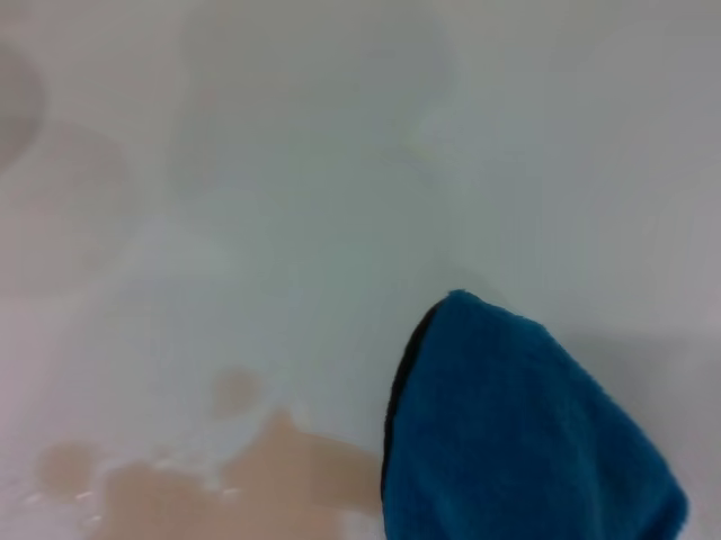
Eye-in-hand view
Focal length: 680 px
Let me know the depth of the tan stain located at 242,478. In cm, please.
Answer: 22.8 centimeters
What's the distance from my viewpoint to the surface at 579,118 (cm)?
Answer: 26.5 centimeters
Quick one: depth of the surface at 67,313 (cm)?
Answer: 23.1 centimeters
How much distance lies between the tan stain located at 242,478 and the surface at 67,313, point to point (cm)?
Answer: 8.1 centimeters
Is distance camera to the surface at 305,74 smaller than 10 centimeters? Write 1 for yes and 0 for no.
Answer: 0
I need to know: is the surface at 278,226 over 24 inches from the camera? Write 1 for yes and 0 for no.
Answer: 0
